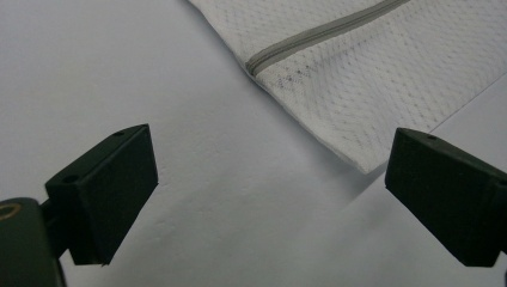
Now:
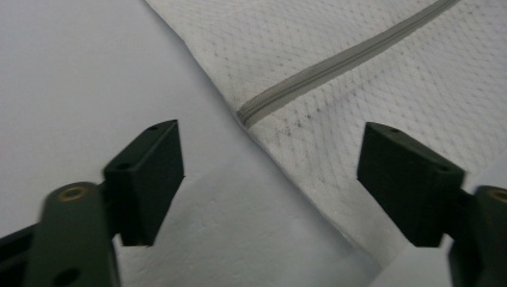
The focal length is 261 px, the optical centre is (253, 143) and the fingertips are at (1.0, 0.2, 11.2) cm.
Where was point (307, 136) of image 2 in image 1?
[306, 81]
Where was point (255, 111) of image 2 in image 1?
[261, 61]
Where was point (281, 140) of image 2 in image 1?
[284, 83]
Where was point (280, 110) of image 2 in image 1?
[282, 61]
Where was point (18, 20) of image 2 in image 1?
out of view
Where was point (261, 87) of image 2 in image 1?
[266, 44]
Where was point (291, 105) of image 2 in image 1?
[292, 58]
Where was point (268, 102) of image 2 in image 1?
[272, 54]
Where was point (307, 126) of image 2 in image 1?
[306, 73]
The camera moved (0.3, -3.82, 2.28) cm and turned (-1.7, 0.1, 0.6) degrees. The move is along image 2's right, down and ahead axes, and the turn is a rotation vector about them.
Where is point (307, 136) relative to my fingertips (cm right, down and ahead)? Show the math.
Same point in image 1: (306, 81)
Lens distortion: small
With the camera's turn undone = (306, 81) rotated by (1.7, -0.1, -0.6) degrees = (305, 72)
Disparity in y = 72 - 136 = -64 px
Pixels from centre = 72 - 143 = -71 px
Depth = (focal length · move down - pixels from centre · move ahead) / disparity = (261 · (-3.82) - (-71) · 2.28) / (-64) = (-997.02 - (-161.88)) / (-64) = -835.14 / (-64) = 13.0 cm
Right of the camera = (x - centre x) · depth / focal length = (307 - 253) · 13.0 / 261 = 2.7 cm
Down from the camera = (y - centre y) · depth / focal length = (136 - 143) · 13.0 / 261 = -0.3 cm
From the fingertips = (right, down, depth) - fingertips = (2.7, -0.3, 13.0) - (1.0, 0.2, 11.2) = (1.7, -0.5, 1.8) cm
Would closing now pinch that exact spot? no
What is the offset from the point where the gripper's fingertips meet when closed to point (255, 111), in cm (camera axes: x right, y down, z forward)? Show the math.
Same point in image 1: (261, 61)
Lens distortion: small
With the camera's turn undone = (261, 61) rotated by (1.7, -0.1, -0.6) degrees = (260, 52)
Disparity in y = 52 - 111 = -59 px
Pixels from centre = 52 - 143 = -91 px
Depth = (focal length · move down - pixels from centre · move ahead) / disparity = (261 · (-3.82) - (-91) · 2.28) / (-59) = (-997.02 - (-207.48)) / (-59) = -789.54 / (-59) = 13.4 cm
Right of the camera = (x - centre x) · depth / focal length = (255 - 253) · 13.4 / 261 = 0.1 cm
Down from the camera = (y - centre y) · depth / focal length = (111 - 143) · 13.4 / 261 = -1.6 cm
From the fingertips = (right, down, depth) - fingertips = (0.1, -1.6, 13.4) - (1.0, 0.2, 11.2) = (-0.9, -1.8, 2.2) cm
Would closing now pinch that exact spot? no
